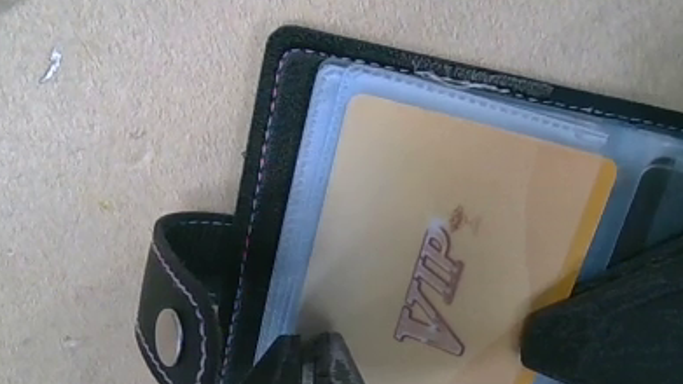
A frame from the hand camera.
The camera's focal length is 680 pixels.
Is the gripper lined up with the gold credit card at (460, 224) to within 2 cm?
nope
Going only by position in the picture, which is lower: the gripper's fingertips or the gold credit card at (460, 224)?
the gripper's fingertips
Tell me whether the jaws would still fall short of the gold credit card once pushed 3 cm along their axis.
nope
